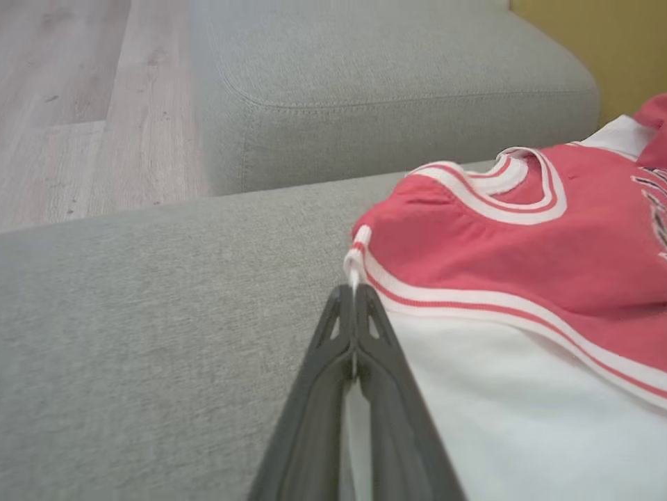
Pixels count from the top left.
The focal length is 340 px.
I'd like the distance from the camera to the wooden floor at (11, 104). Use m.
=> 0.917 m.
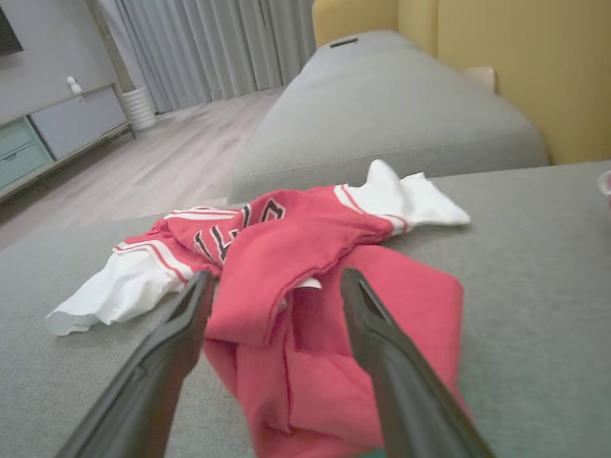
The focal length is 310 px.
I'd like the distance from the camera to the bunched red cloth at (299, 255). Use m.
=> 0.178 m.
